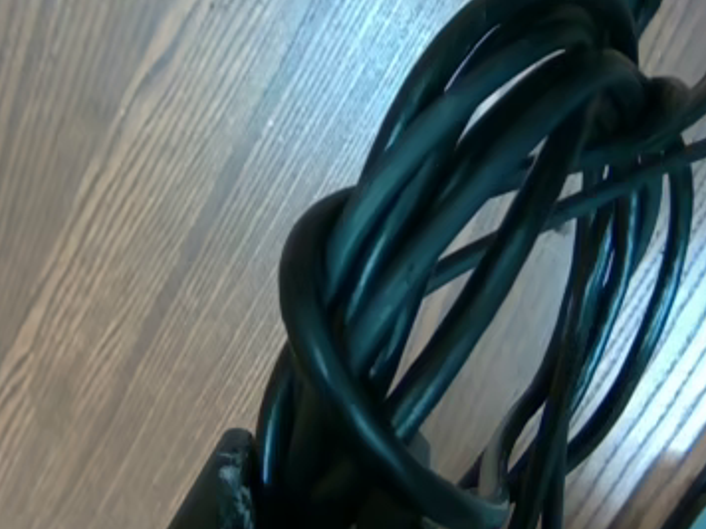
- Guess how far point (346, 294) is from the lens. I need it in centimeters. Round it. Leave out the unit.
= 8
- what depth is point (641, 498) at
I need it in centimeters. Round it. Leave out the unit.
= 35
- what depth is point (181, 155) at
I need it in centimeters. Round it. Leave out the unit.
= 36
- Which is farther away in this picture, point (530, 4) or point (151, 2)?
= point (151, 2)
- Point (181, 155) and point (278, 90): distance in centimeters? Round it. Leave out the unit.
= 7
- What's the range from the camera to point (278, 90) in centimeters? Round it. Leave out the unit.
= 35
- Find the distance between point (260, 357) and the camera. I need it in centimeters. Round it. Leave out the unit.
= 37
